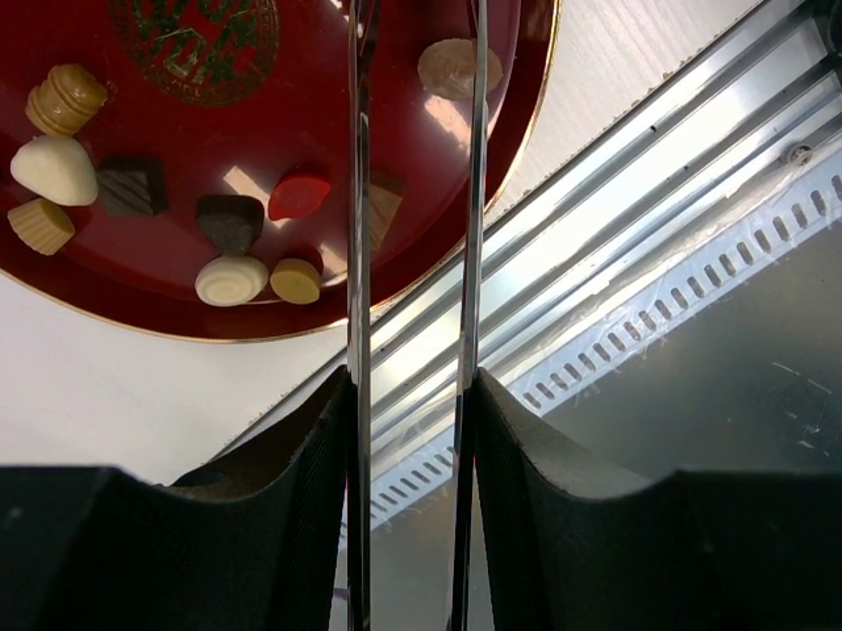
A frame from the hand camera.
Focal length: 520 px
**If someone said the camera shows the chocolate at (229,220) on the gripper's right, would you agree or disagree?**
Disagree

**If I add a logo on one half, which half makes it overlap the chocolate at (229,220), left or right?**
Left

